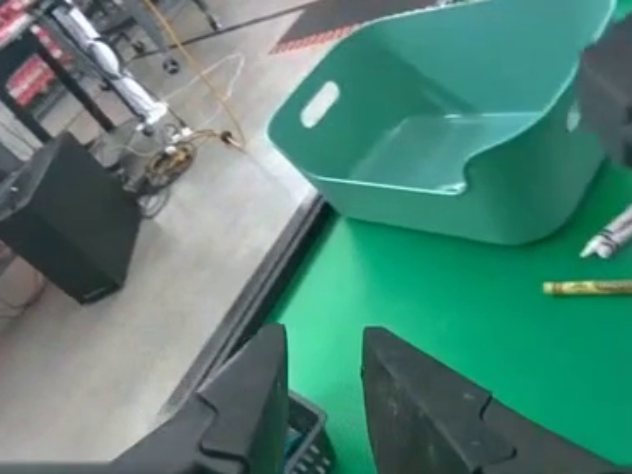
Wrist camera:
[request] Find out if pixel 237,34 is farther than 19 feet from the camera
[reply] no
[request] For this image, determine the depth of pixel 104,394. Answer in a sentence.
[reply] In camera coordinates, pixel 104,394 has a depth of 6.6 feet.
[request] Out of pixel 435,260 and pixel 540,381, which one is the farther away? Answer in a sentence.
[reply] Of pixel 435,260 and pixel 540,381, the more distant from the viewpoint is pixel 435,260.
